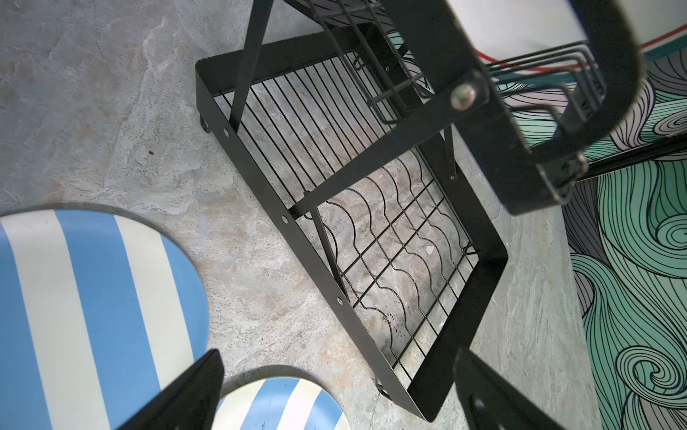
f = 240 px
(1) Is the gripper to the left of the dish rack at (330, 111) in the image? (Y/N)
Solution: N.
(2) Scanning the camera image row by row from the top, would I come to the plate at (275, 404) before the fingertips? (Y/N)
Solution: N.
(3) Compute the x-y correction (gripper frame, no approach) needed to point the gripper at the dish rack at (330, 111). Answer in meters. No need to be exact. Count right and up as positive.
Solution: -0.01, 0.06
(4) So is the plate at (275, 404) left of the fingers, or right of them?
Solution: left
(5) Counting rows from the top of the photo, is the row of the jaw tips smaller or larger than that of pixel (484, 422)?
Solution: Smaller.
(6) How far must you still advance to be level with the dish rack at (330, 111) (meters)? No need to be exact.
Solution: 0.31
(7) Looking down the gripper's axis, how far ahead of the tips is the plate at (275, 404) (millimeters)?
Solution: 79
